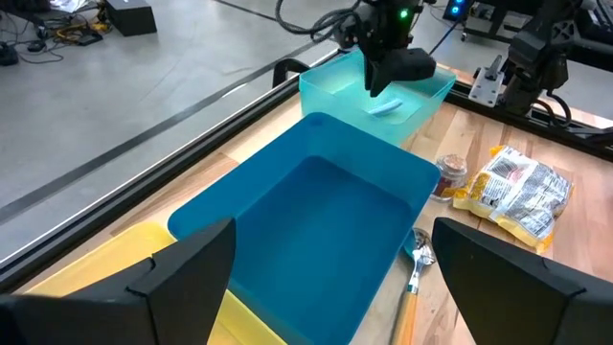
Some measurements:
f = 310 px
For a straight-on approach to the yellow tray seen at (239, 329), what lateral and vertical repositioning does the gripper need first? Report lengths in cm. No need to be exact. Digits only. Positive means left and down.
+7, +15

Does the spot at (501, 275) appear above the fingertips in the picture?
No.

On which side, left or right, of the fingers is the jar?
right

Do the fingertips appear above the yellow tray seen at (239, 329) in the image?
Yes.

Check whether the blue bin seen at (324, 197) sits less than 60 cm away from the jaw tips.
Yes.

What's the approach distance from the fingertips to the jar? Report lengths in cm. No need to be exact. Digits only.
28

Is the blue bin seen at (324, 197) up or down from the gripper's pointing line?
down

